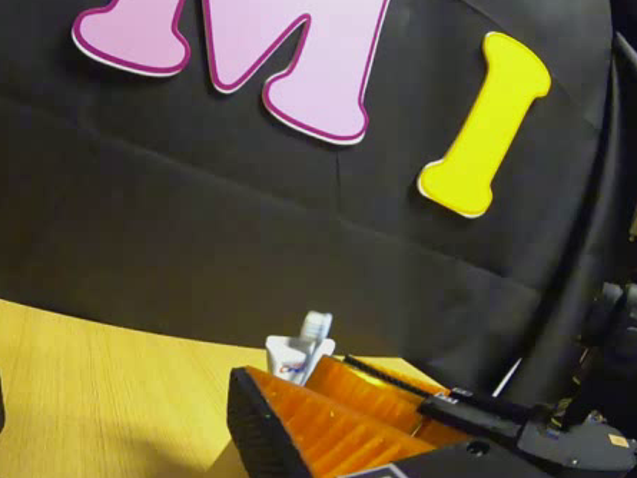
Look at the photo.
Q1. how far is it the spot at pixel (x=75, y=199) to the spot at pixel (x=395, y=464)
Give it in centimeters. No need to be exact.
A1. 43 centimeters

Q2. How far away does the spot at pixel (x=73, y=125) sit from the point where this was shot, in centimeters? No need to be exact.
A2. 38 centimeters

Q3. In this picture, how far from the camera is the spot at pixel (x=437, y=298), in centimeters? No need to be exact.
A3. 77 centimeters

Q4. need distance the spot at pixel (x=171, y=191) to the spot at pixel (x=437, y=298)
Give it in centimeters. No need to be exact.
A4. 50 centimeters

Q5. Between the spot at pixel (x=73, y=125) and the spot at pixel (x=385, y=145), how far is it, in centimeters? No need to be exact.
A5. 38 centimeters

